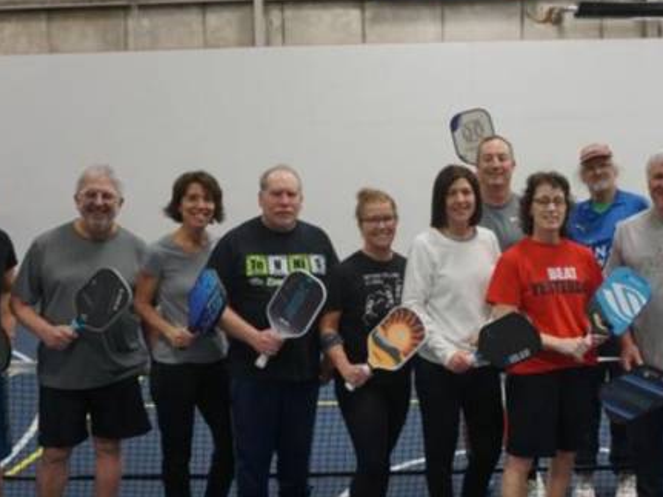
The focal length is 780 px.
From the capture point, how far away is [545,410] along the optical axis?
3.86 meters

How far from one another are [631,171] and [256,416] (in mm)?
11331

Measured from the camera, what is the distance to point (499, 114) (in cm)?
1388

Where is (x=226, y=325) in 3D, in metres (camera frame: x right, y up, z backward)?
(-0.51, -0.38, -3.99)

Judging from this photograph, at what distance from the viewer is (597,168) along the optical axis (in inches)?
181

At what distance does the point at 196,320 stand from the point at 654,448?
2.59 meters

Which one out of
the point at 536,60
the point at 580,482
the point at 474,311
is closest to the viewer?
the point at 474,311

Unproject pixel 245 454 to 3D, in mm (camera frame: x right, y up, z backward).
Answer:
(-437, -1070, -4155)

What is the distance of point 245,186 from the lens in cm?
1462

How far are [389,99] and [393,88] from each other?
20 centimetres

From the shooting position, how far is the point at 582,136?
13744 millimetres

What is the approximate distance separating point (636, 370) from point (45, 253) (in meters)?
3.13

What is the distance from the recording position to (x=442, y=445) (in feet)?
13.3

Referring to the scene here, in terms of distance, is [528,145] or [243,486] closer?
[243,486]

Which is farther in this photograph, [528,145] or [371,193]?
[528,145]

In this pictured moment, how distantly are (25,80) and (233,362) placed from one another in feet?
40.5

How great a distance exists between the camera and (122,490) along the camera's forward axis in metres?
5.84

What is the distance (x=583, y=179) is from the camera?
4.67 m

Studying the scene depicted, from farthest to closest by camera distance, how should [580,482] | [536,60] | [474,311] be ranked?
1. [536,60]
2. [580,482]
3. [474,311]

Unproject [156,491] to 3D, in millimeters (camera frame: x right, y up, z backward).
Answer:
(-1227, -1726, -5768)

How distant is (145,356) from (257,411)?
2.59 ft

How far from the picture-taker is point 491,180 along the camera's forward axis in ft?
14.9

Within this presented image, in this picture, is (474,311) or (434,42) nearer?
(474,311)
